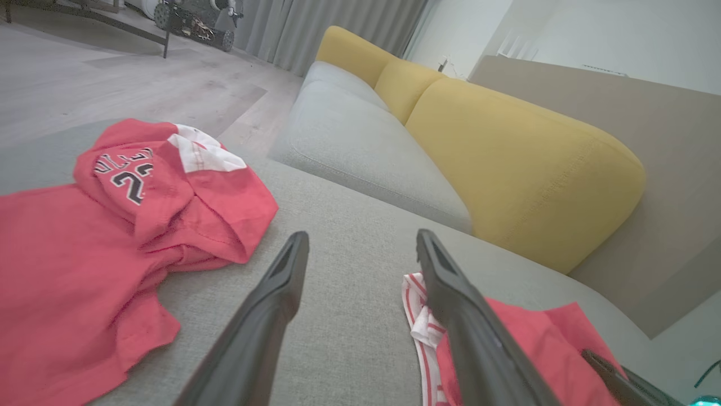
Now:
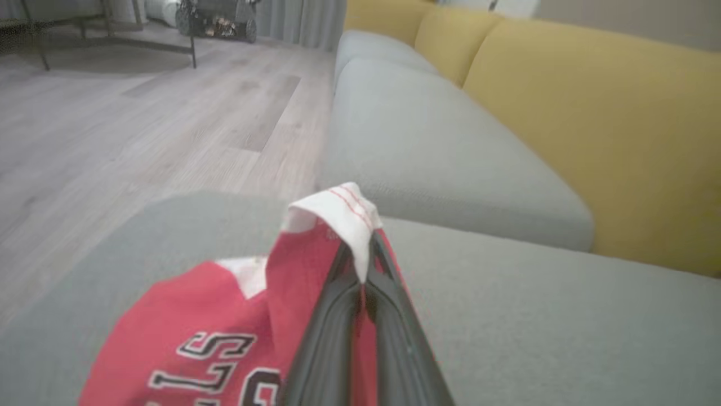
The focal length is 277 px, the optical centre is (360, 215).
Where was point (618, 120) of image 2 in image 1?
[497, 153]
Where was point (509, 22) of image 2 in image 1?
[445, 81]
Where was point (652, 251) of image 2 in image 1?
[510, 247]
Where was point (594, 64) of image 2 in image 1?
[489, 113]
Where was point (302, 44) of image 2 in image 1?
[276, 65]
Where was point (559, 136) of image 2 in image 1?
[461, 163]
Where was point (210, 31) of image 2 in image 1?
[187, 31]
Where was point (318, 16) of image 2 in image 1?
[295, 44]
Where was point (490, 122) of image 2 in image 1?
[414, 146]
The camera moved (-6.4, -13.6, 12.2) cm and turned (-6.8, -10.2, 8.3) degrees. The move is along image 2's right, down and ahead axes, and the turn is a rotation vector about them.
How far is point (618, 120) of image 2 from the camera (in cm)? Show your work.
Match in image 1: (497, 153)
Lens distortion: too large to triangulate
Depth ≈ 59.3 cm
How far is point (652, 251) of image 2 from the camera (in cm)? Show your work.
Match in image 1: (510, 247)
Lens distortion: too large to triangulate
Depth ≈ 52.9 cm
